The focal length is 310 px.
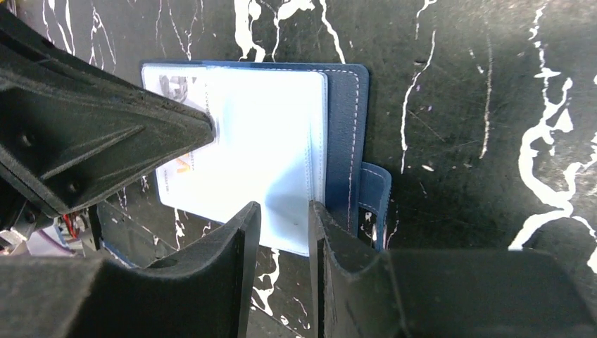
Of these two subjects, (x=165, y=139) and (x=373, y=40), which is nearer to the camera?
(x=373, y=40)

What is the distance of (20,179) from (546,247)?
21.0 centimetres

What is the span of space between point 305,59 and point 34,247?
1.873 ft

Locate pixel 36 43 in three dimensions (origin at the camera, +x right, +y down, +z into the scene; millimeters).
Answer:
(-116, -57, 133)

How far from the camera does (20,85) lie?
0.376ft

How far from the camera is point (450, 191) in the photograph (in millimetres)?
119

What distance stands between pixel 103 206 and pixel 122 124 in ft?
0.771

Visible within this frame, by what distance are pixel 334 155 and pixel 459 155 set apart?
0.052m

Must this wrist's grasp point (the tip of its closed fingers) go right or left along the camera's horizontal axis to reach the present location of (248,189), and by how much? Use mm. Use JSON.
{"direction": "left", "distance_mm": 21}

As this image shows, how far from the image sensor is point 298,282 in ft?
0.600

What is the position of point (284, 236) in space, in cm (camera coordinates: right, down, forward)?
(-0.8, 3.6, 17.2)

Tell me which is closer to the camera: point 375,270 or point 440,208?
point 375,270

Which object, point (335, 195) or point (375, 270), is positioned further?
point (335, 195)

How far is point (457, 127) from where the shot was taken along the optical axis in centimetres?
11.1

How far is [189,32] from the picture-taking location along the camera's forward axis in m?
0.174

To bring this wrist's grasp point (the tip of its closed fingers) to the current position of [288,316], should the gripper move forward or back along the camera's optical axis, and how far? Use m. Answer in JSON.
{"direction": "forward", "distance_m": 0.049}

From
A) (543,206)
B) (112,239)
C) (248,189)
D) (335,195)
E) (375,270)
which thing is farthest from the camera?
(112,239)

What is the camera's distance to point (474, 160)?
0.111 m

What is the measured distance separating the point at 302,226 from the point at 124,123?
0.102 meters

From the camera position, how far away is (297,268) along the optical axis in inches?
7.09

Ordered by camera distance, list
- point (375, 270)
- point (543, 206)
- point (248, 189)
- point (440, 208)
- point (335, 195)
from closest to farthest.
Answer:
point (375, 270)
point (543, 206)
point (440, 208)
point (335, 195)
point (248, 189)

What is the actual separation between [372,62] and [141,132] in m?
0.115

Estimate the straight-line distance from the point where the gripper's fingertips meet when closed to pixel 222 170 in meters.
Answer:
0.054

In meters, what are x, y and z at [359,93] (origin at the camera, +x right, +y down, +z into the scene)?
(0.025, -0.033, 0.126)

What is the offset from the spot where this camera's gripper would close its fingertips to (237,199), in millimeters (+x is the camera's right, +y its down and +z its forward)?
(-29, -1, 34)

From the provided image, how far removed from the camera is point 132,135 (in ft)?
0.497

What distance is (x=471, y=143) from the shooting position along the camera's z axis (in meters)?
0.110
